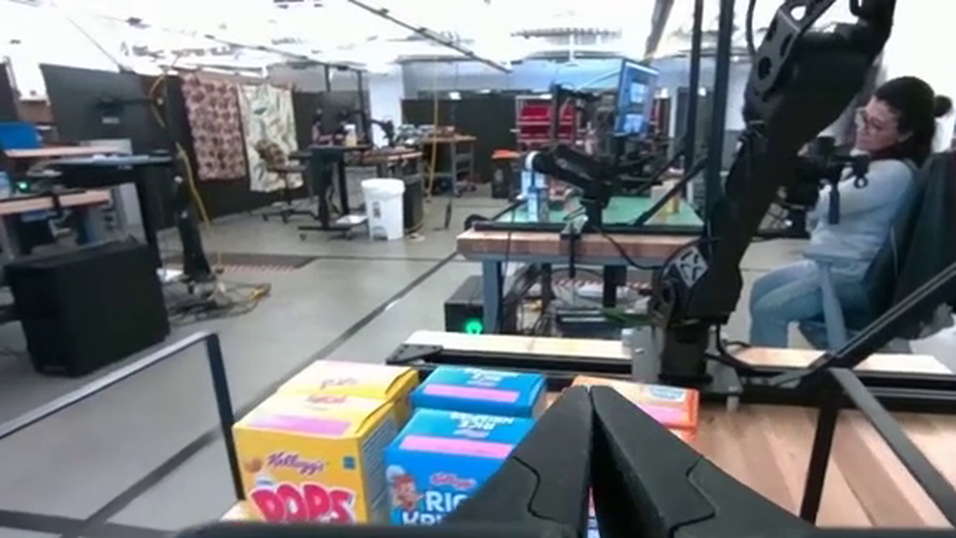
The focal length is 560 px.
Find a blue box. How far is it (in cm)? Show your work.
Pixel: (467, 390)
Opposite edges: (420, 386), (545, 396)
Size in pixels = sqrt((545 - 420)^2 + (396 - 386)^2) = 125 px
Physical size ≈ 7.3 cm
Distance = focal length * physical size / size in pixels = 560 * 7.3 / 125 = 32.7 cm
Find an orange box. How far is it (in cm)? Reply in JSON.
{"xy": [668, 403], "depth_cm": 30.4}
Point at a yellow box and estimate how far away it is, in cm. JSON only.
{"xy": [376, 381], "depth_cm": 33.1}
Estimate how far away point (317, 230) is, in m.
5.883
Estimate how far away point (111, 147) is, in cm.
343.8
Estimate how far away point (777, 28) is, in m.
0.436
